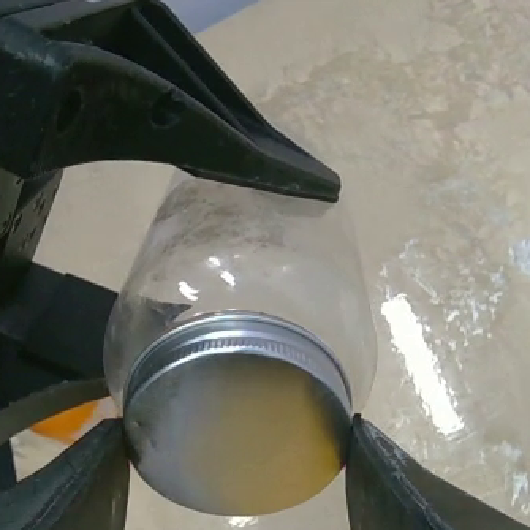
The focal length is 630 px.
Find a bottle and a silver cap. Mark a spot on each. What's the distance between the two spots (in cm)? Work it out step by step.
Bottle: at (241, 355), depth ≈ 12.8 cm
Silver cap: at (238, 407), depth ≈ 13.6 cm
Offset across the image ≈ 1.1 cm
Depth offset = 13.6 − 12.8 = 0.8 cm
Straight-line distance = √(offset across the image² + depth offset²) = √(1.1² + 0.8²) = 1.4 cm
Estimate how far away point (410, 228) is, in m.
0.459
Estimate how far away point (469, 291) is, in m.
0.431
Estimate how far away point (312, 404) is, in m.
0.135
